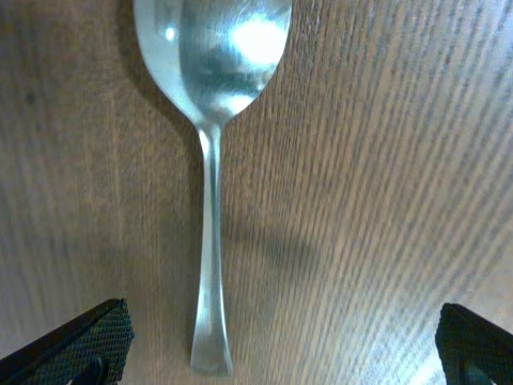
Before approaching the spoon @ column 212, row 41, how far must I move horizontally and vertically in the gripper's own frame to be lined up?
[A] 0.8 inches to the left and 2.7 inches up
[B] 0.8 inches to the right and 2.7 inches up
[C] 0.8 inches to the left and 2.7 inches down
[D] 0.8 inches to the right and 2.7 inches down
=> [A] 0.8 inches to the left and 2.7 inches up
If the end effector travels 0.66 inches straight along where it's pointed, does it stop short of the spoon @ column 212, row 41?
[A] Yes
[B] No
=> [A] Yes
